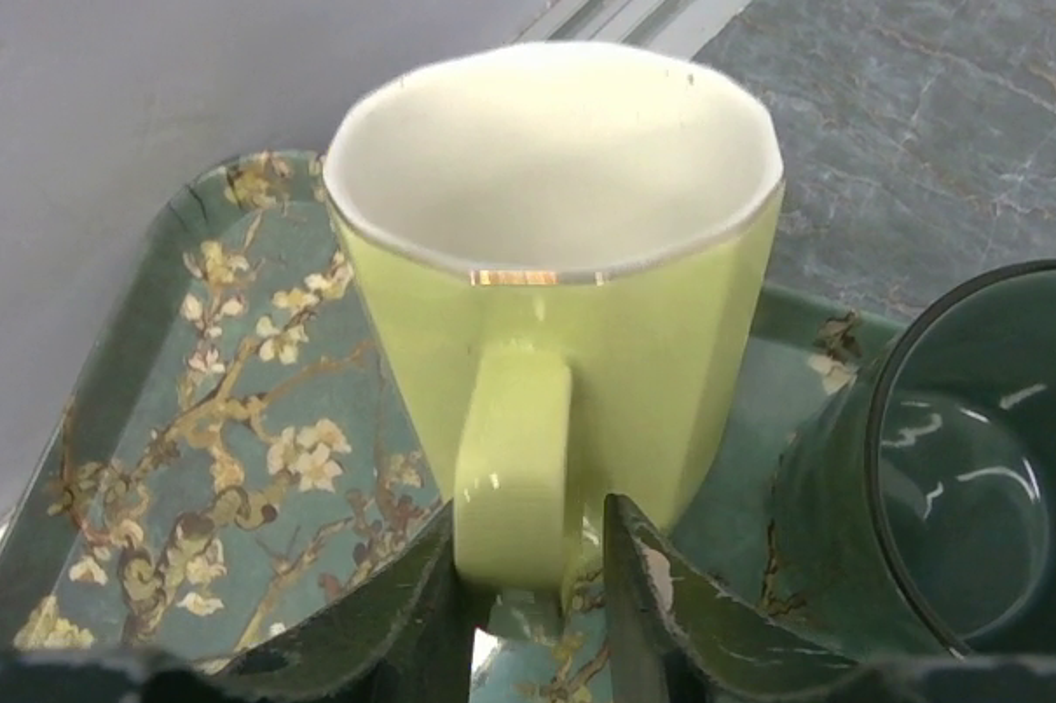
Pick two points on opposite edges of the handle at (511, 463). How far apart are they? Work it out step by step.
Real span: about 4.2 cm
Opposite edges: (507, 589), (515, 346)
Span in pixels = sqrt((515 - 507)^2 + (589 - 346)^2) = 243 px
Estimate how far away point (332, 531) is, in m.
0.235
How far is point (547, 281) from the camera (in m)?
0.125
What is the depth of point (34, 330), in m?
0.238
